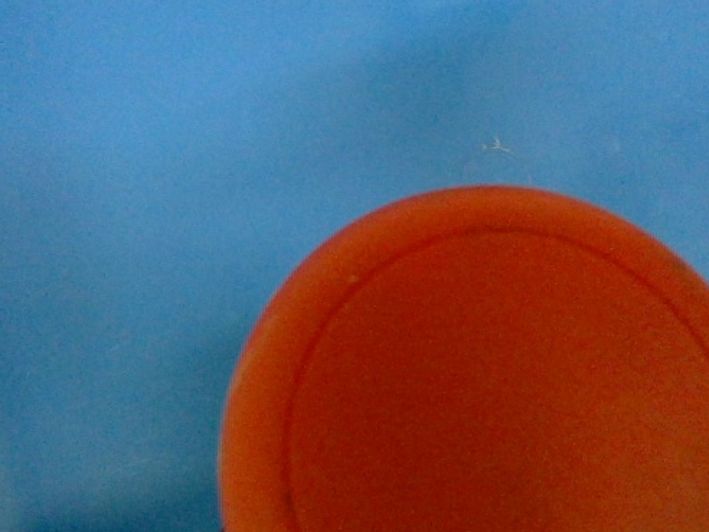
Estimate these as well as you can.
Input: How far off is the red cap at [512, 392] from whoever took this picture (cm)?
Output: 6
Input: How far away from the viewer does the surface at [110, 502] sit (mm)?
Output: 109
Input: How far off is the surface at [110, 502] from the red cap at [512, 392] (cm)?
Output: 8
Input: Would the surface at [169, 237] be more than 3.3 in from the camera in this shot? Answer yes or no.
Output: Yes.
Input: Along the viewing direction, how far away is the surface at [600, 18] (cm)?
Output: 15
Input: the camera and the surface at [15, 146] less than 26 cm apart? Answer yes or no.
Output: Yes.
